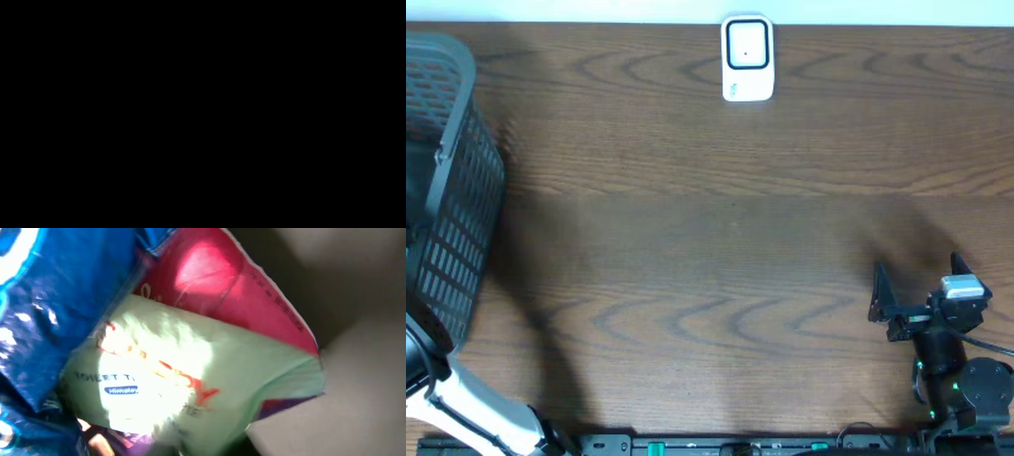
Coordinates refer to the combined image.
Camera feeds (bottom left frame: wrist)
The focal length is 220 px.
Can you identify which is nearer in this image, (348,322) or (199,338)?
(199,338)

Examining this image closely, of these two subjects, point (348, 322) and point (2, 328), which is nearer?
point (2, 328)

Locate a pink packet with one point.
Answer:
(233, 283)

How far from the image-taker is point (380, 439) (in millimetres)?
135

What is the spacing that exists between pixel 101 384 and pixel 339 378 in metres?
0.13

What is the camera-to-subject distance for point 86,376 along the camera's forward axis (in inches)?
3.57

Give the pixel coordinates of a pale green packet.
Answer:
(186, 371)

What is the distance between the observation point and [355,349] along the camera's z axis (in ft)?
0.41

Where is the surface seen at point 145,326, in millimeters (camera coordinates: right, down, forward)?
(-22, -6, 85)

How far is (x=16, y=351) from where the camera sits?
0.07 metres

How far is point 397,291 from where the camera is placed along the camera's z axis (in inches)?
4.34

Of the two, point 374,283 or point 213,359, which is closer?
point 213,359

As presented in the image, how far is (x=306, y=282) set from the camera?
12.0cm

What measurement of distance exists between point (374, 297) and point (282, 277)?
0.153 feet

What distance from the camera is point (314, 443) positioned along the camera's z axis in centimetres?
14.9

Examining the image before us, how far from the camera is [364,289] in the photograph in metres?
0.11

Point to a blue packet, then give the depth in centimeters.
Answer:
(44,310), 7.5 centimeters

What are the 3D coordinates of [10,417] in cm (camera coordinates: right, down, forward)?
(-6.9, 2.7, 7.7)

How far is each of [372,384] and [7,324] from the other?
6.92 inches

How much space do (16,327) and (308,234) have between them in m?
0.13
